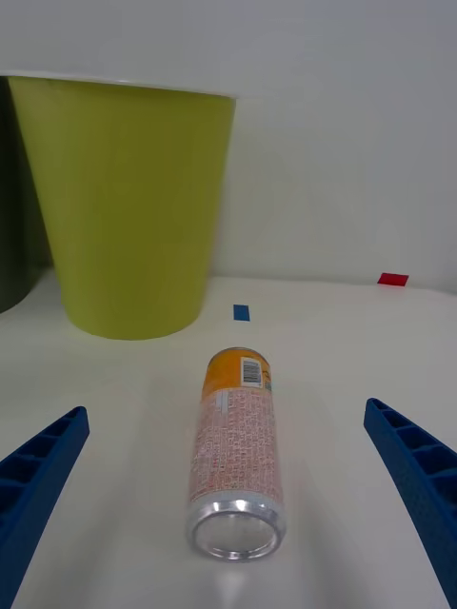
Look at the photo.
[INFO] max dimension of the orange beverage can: 0.137 m.
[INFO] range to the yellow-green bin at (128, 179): 0.297 m.
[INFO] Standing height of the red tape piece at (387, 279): 0.015 m.
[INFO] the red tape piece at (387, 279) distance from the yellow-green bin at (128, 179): 0.423 m.
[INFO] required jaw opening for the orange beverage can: 0.049 m.
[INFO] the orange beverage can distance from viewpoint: 0.181 m.
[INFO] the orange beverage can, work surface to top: 0.054 m.
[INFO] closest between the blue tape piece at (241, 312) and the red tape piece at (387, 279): The blue tape piece.
